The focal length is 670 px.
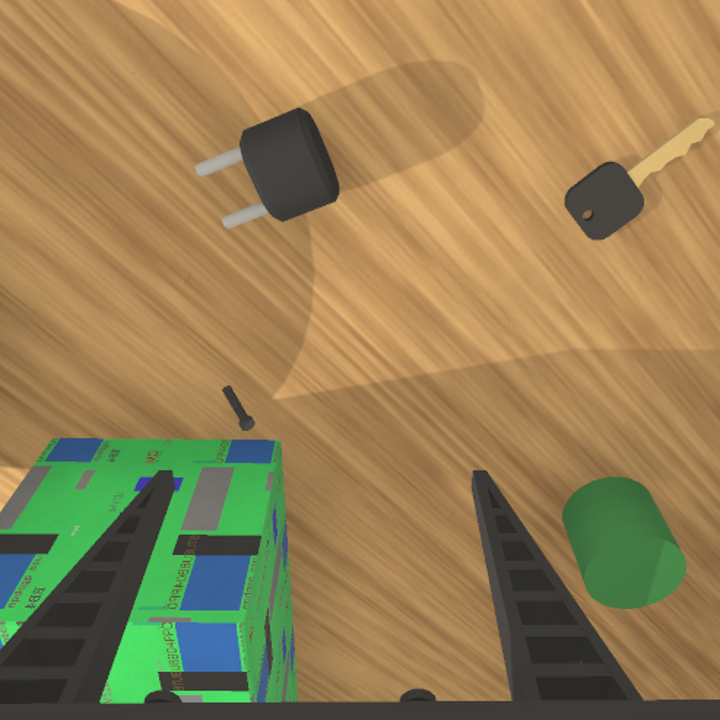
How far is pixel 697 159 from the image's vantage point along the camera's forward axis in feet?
0.75

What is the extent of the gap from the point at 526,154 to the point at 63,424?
21.5 centimetres

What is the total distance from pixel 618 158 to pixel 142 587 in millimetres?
214

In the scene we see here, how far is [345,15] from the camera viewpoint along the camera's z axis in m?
0.21

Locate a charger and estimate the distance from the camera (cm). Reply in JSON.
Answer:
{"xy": [281, 168], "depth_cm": 20.8}

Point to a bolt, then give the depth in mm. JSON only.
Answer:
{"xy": [238, 409], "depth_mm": 276}

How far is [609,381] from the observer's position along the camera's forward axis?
27.2 centimetres

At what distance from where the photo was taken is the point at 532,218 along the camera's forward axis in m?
0.24

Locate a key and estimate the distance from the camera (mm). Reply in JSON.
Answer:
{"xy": [621, 186], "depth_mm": 230}

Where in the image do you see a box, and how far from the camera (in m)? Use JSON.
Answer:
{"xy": [193, 579], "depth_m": 0.222}

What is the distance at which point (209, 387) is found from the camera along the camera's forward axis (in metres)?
0.28

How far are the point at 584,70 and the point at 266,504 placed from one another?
0.19 metres

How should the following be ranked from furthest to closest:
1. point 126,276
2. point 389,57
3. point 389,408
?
point 389,408, point 126,276, point 389,57

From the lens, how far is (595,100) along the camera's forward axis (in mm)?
219

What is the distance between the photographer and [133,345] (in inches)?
10.54

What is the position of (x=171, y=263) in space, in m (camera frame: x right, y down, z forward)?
(-0.070, -0.036, 0.251)

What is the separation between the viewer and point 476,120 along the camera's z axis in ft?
0.73

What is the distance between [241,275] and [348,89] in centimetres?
7.7

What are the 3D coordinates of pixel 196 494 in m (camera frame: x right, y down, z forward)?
(-0.062, 0.051, 0.258)

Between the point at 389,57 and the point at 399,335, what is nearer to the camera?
the point at 389,57

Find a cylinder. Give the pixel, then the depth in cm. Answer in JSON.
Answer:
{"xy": [622, 544], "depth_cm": 26.7}

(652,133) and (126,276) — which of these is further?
(126,276)
